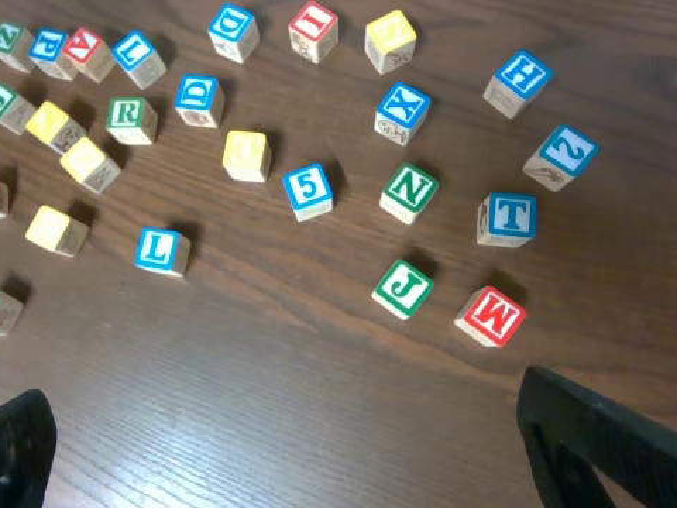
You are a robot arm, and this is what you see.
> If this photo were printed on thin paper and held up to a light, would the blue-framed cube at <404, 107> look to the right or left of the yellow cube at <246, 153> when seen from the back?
Left
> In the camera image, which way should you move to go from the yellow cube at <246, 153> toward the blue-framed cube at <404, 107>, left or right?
Right
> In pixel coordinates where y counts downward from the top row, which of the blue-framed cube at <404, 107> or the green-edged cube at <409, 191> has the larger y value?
The green-edged cube
